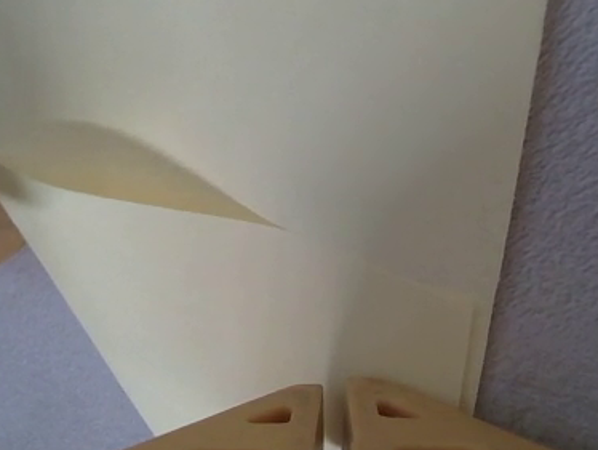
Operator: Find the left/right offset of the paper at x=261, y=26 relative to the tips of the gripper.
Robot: left 0.4 in
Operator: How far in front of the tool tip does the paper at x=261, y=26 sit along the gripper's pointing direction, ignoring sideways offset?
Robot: approx. 0.6 in
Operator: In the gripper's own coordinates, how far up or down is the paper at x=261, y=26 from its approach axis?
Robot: up 2.1 in
